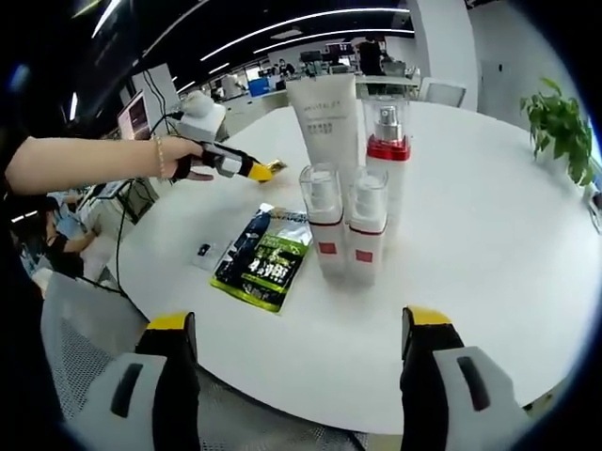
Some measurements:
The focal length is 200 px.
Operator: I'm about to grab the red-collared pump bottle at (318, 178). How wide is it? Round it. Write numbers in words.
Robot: Three centimetres.
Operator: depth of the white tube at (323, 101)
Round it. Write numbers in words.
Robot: Fourteen centimetres.
